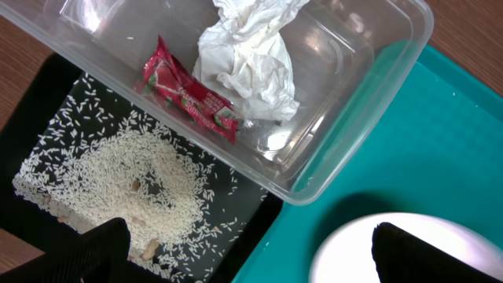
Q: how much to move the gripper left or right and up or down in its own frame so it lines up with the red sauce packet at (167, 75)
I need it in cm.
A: It's 8.4 cm left and 2.0 cm up in the gripper's frame.
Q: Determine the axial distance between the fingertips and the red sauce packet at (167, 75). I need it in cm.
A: About 18.3 cm, forward only.
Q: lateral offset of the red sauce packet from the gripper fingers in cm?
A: 8.4 cm left, more or less.
